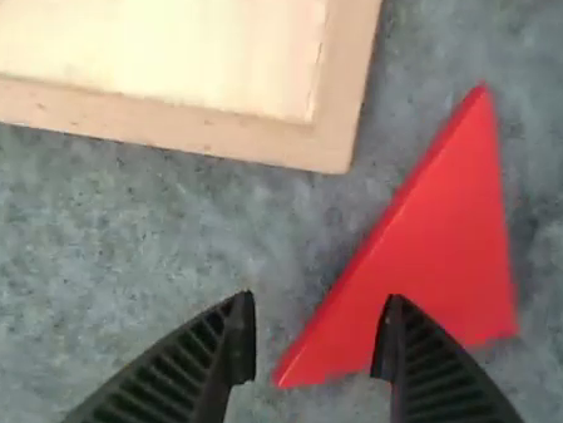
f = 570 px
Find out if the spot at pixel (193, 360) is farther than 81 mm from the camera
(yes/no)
yes

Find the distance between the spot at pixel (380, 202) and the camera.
Roughly 164 mm.

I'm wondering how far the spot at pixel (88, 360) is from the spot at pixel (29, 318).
Around 21 mm.

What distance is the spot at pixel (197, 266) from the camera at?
That's 162 mm.

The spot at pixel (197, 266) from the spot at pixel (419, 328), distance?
~70 mm

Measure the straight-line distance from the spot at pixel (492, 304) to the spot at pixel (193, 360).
Close to 102 mm.

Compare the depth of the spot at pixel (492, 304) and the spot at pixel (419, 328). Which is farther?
It would be the spot at pixel (492, 304).

